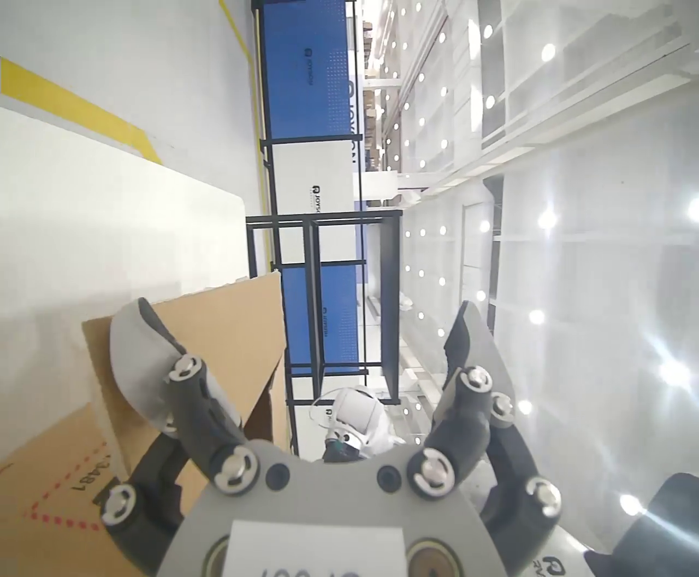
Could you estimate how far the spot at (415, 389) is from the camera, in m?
6.512m.
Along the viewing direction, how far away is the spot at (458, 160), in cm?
554.1cm.
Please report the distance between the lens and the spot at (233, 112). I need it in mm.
2214mm.
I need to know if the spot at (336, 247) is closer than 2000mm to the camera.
No.
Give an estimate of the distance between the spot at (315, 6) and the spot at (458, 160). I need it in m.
4.106m.
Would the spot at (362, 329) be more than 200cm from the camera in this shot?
Yes.
